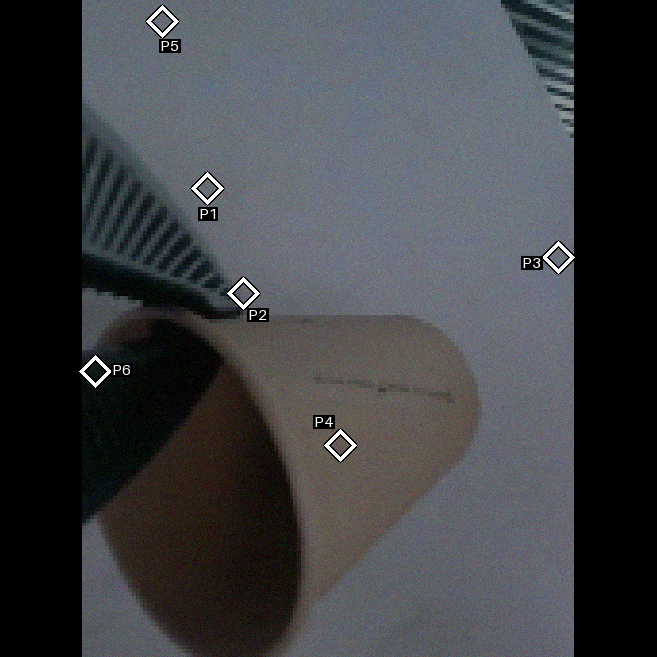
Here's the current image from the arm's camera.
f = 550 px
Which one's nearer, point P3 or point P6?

Point P6

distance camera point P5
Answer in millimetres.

276 mm

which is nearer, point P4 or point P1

Point P4

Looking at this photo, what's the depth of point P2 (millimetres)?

226 mm

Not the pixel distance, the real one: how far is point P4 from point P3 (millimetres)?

284 mm

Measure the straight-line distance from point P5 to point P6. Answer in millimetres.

247 mm

